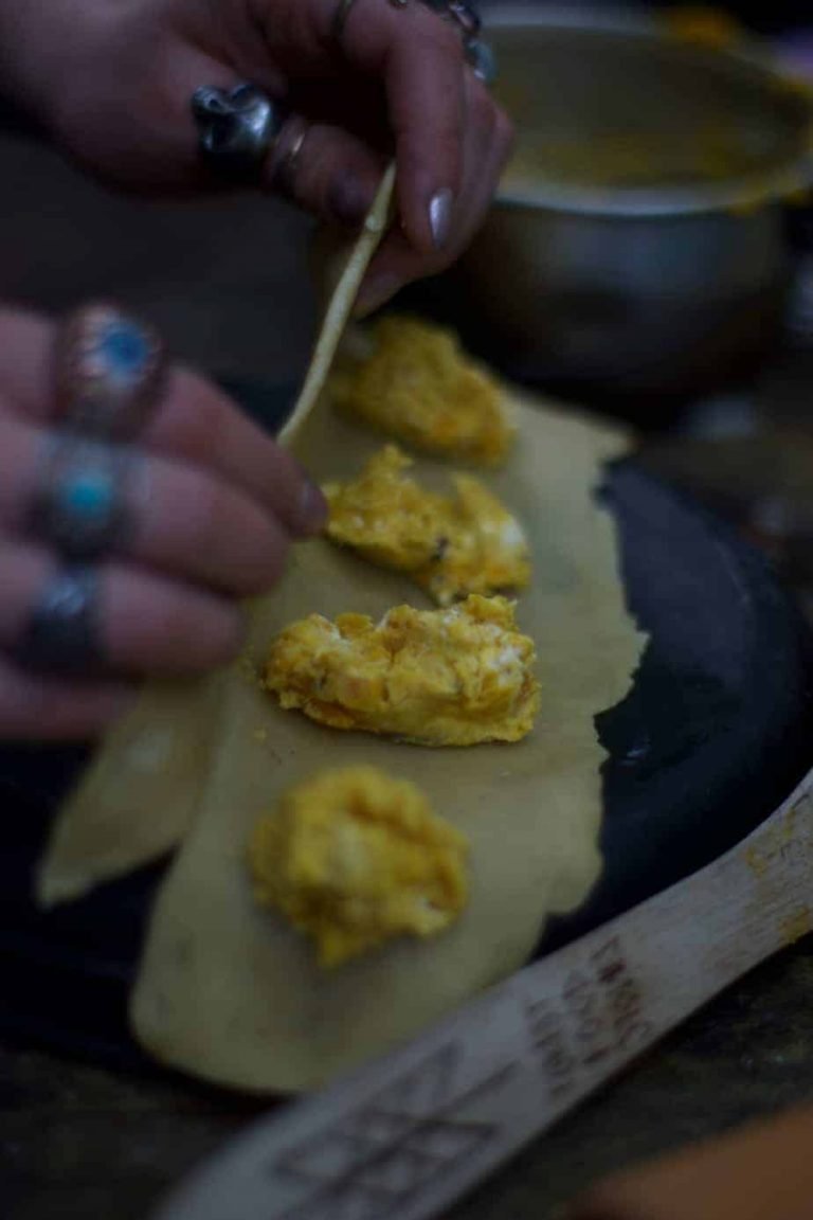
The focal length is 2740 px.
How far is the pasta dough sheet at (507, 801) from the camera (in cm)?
49.4
